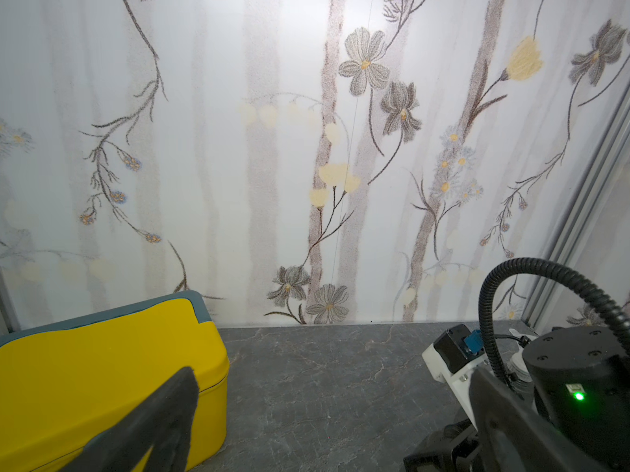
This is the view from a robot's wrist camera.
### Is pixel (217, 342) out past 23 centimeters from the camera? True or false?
True

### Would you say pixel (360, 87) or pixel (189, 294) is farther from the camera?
Pixel (360, 87)

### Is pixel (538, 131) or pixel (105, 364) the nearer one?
Pixel (105, 364)

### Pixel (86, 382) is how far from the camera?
About 27 centimeters

